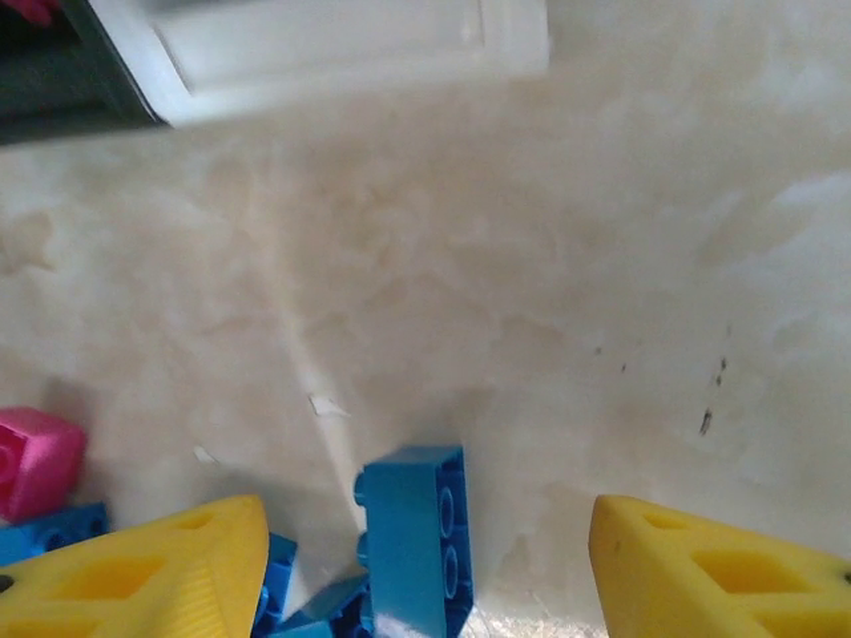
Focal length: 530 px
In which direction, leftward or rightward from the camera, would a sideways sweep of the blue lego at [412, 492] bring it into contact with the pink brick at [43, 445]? leftward
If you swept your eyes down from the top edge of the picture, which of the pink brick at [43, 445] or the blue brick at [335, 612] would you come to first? the pink brick
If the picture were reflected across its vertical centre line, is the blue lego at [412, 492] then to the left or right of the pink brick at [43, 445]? left
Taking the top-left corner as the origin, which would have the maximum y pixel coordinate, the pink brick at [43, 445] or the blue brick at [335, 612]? the blue brick
